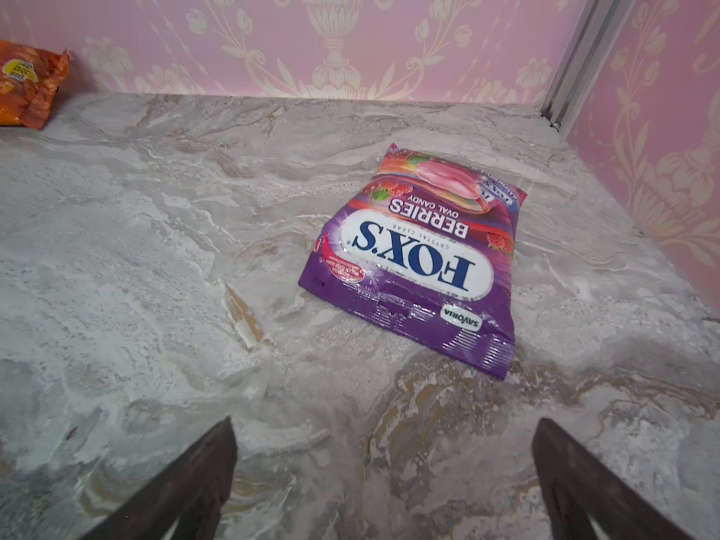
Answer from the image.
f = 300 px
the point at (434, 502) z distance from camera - 0.134 m.
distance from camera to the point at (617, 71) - 0.344 m.
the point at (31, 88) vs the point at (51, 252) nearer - The point at (51, 252).
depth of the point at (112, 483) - 0.141 m.
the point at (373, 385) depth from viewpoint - 0.166 m.
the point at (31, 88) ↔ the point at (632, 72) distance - 0.654 m.
